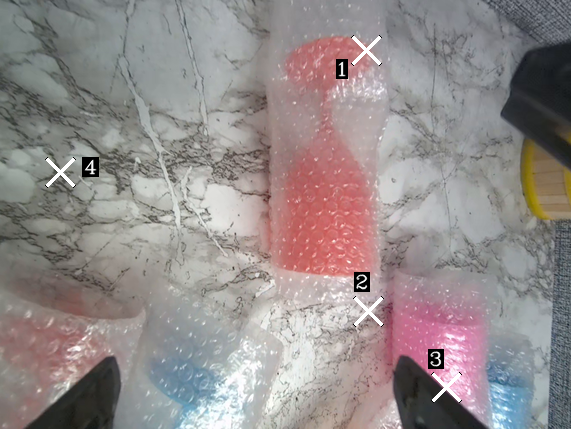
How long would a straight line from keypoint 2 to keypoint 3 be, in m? 0.09 metres.
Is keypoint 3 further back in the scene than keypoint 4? Yep.
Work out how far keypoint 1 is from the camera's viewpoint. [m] 0.23 metres.
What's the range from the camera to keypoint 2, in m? 0.34 metres.
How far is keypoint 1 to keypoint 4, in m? 0.24 metres.
